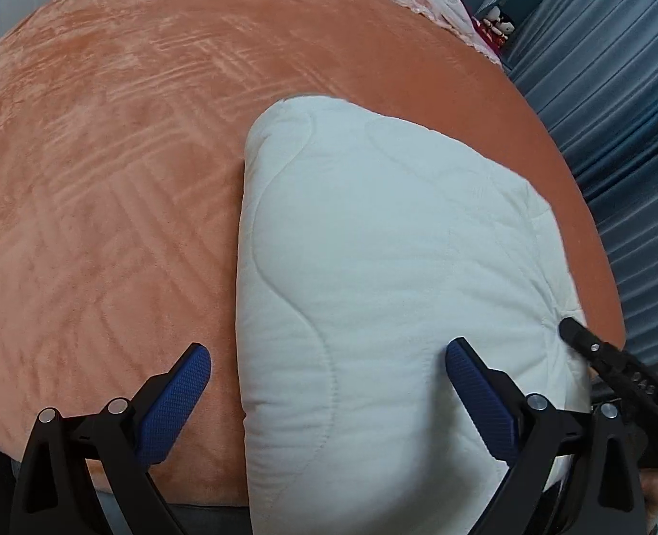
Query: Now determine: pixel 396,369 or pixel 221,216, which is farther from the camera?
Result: pixel 221,216
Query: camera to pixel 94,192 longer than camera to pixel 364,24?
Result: nope
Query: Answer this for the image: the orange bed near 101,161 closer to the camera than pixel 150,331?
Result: nope
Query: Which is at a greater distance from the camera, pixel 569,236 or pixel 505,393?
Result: pixel 569,236
